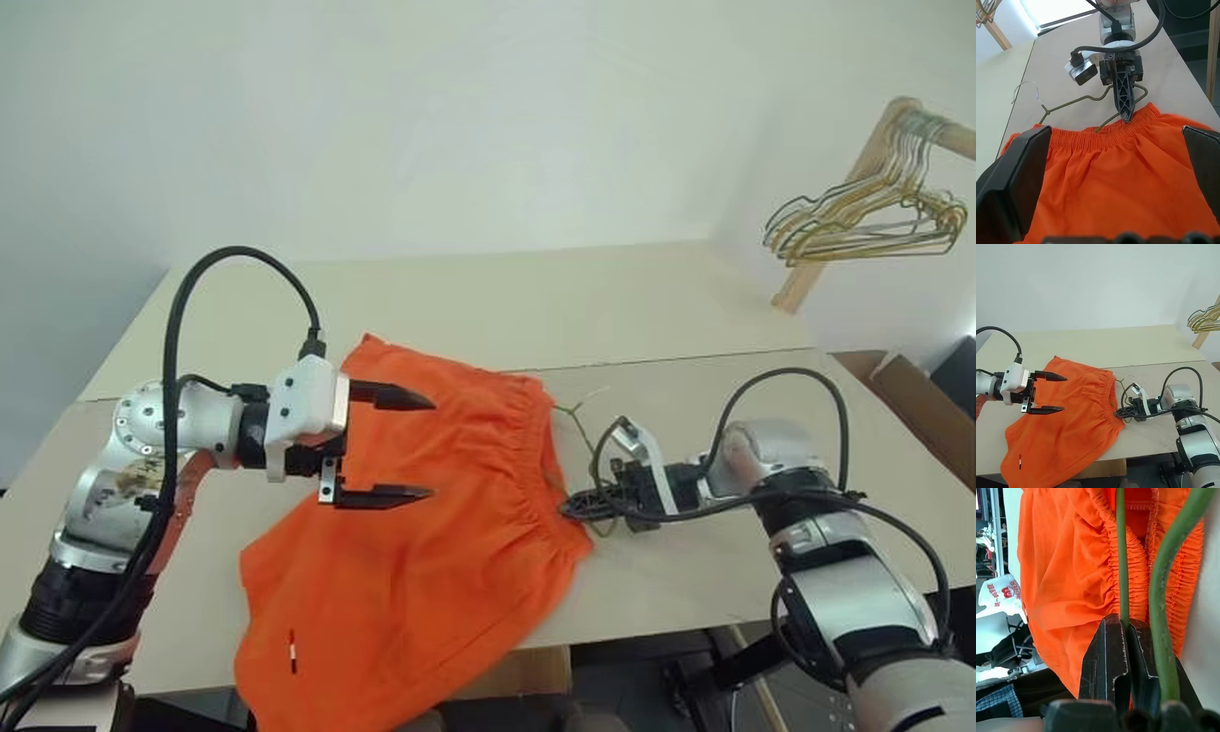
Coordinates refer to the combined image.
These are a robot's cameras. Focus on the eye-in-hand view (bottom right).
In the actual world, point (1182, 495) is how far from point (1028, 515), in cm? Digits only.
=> 19.7
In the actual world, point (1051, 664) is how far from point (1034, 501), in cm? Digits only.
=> 16.8
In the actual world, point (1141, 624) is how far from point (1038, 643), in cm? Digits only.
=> 18.5
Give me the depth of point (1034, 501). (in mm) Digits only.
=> 203
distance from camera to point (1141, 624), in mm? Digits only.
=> 76
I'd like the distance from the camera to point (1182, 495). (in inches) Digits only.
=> 3.3
